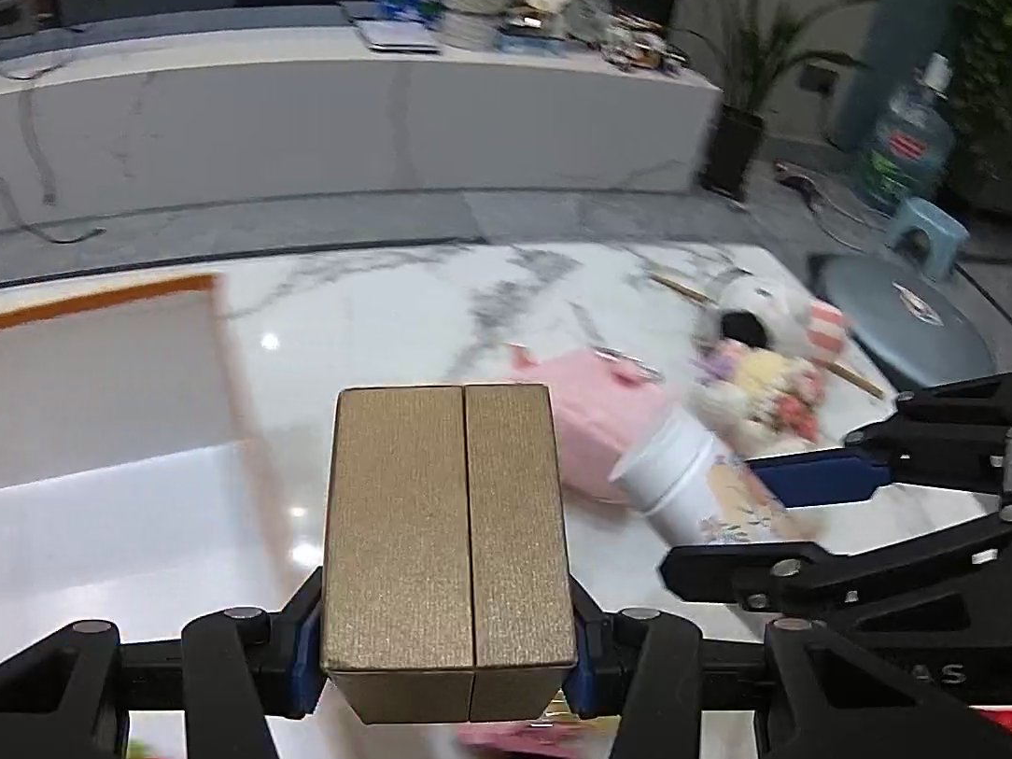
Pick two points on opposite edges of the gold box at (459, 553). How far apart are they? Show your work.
Actual size ~ 4.1 cm
Edge pixels: (324, 558), (566, 550)
Size in the image = sqrt((566 - 324)**2 + (558 - 550)**2) = 242 px
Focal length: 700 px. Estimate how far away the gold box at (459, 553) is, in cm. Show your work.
Depth = focal length * actual size / size in the image = 700 * 4.1 / 242 = 11.9 cm
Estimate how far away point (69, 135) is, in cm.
110.7
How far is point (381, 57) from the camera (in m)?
1.213
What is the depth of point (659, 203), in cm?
156.6
